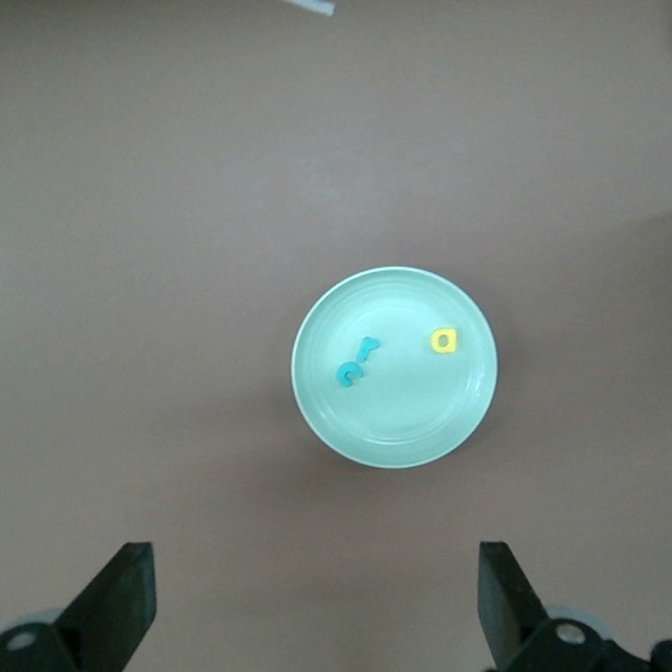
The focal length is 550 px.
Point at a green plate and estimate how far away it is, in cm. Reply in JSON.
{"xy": [394, 390], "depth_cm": 55.2}
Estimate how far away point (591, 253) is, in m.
0.539
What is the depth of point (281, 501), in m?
0.572
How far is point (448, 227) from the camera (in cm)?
53.5
